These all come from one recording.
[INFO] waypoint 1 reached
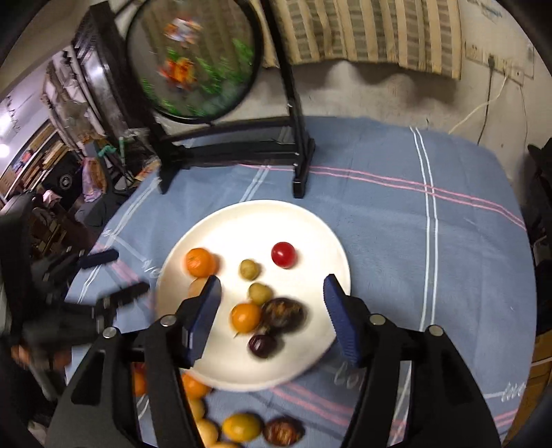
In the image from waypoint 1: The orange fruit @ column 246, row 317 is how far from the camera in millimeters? 208 millimetres
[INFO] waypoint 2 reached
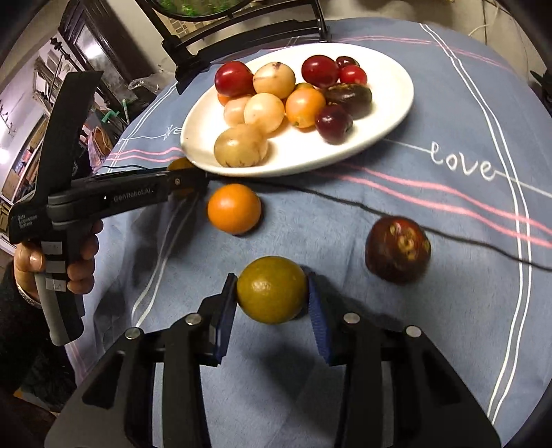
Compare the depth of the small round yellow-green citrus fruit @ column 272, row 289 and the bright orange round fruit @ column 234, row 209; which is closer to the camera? the small round yellow-green citrus fruit
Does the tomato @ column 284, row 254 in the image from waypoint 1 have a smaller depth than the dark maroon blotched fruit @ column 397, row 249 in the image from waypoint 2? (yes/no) no
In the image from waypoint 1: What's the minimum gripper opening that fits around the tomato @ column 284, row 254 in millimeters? 35 millimetres
